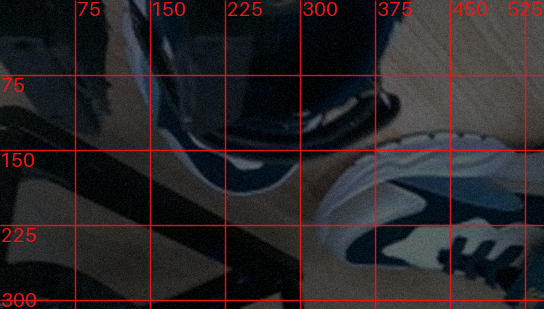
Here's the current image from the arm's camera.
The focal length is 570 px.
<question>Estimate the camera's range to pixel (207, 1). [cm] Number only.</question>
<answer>7.5</answer>
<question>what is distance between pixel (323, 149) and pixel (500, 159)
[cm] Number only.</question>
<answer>20.9</answer>
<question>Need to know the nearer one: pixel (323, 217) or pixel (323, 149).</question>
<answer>pixel (323, 149)</answer>
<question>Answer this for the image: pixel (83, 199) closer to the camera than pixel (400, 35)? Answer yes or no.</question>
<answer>No.</answer>
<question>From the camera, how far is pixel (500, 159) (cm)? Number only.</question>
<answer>34.9</answer>
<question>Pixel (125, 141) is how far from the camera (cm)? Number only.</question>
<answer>30.9</answer>
